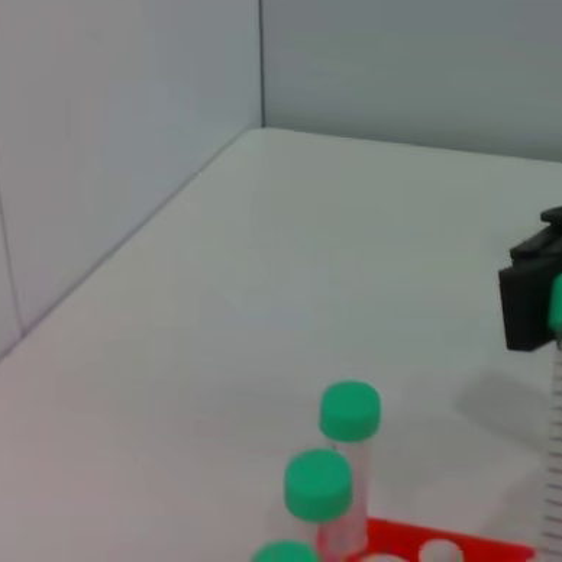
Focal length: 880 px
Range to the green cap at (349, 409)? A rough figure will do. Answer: Approximately 29 centimetres
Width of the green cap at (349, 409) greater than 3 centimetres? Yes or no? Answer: No
